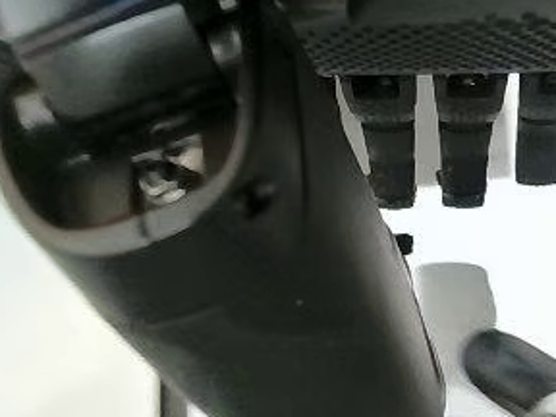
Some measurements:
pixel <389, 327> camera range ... 3.0 inches.
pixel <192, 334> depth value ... 2.5 inches.
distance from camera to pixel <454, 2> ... 2.4 inches.
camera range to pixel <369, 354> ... 3.0 inches.
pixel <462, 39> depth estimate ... 3.0 inches.
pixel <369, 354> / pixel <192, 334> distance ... 1.0 inches.
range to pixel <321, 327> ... 2.7 inches.
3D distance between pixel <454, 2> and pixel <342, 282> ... 1.3 inches.
